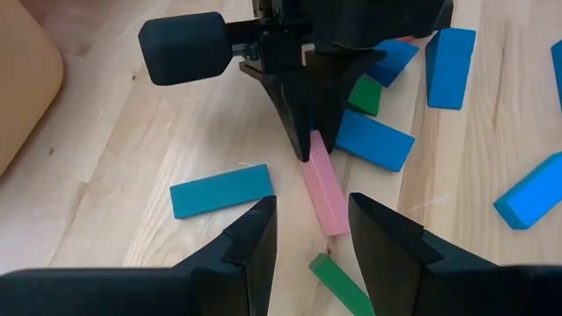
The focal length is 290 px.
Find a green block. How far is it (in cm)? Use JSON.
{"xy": [322, 266], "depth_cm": 18.6}
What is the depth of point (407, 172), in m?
0.23
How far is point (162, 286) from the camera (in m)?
0.04
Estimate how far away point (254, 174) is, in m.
0.21
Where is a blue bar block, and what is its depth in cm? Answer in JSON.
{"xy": [239, 187], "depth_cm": 20.6}
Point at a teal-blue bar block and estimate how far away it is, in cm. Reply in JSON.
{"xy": [533, 197], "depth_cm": 21.6}
